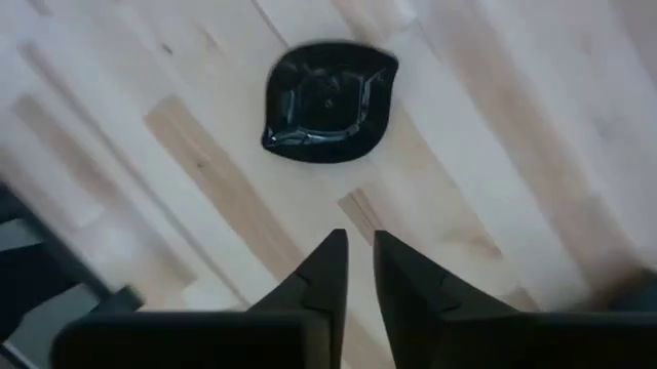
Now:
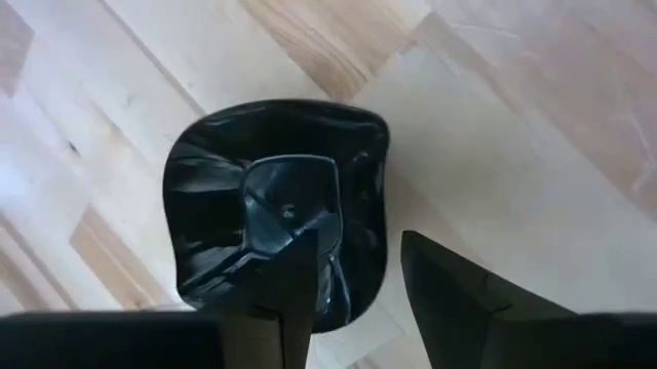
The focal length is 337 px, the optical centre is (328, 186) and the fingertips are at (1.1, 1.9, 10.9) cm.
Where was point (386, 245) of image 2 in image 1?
[384, 131]
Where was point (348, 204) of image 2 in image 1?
[365, 102]
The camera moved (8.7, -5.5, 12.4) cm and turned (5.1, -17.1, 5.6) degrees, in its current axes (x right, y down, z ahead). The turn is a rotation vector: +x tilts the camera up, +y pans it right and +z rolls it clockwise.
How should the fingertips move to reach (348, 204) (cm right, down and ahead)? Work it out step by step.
Match in image 1: (365, 102)
Lens distortion: small
Without the rotation = (365, 102) rotated by (-5.1, 17.1, -5.6) degrees = (464, 120)
Disparity in x = 464 - 348 = 116 px
Pixels from centre = 464 - 328 = 136 px
Depth = (focal length * move right - pixels from centre * move ahead) / disparity = (337 * 8.7 - 136 * 12.4) / 116 = (2931.9 - 1686.4) / 116 = 1245.5 / 116 = 10.7 cm
Right of the camera = (x - centre x) * depth / focal length = (348 - 328) * 10.7 / 337 = 0.6 cm
Down from the camera = (y - centre y) * depth / focal length = (204 - 186) * 10.7 / 337 = 0.6 cm
From the fingertips = (right, down, depth) - fingertips = (0.6, 0.6, 10.7) - (1.1, 1.9, 10.9) = (-0.5, -1.3, -0.2) cm
Between the fingers? maybe
